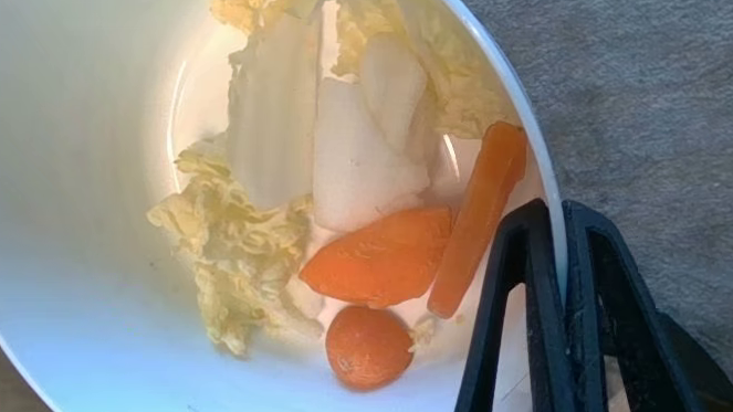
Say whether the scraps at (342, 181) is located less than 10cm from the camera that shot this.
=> no
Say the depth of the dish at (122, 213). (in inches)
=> 7.1in.
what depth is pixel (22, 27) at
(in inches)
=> 6.2in or so.
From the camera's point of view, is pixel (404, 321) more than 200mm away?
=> no
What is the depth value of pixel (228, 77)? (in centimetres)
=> Somewhere near 17.5cm.
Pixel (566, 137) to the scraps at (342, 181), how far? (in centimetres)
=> They're about 63.2cm apart.
